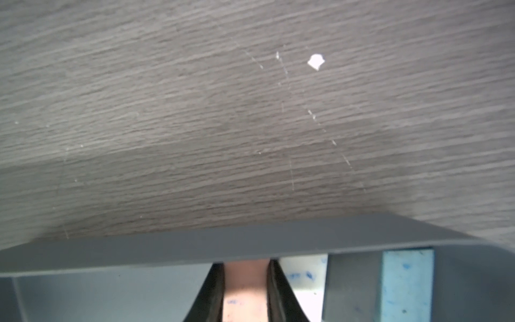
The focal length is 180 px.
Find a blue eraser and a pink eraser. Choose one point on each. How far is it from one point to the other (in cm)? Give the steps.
Blue eraser: pixel (406, 287), depth ≈ 8.8 cm
Pink eraser: pixel (245, 292), depth ≈ 7.7 cm
Offset across the image ≈ 7.9 cm
Depth offset = 8.8 - 7.7 = 1.1 cm
Total distance = sqrt(offset across the image^2 + depth offset^2) = sqrt(7.9^2 + 1.1^2) = 8.0 cm
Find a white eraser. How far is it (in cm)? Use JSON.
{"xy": [302, 279], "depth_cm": 9.4}
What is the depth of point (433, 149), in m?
0.092
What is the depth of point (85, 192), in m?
0.111
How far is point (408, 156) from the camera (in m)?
0.093
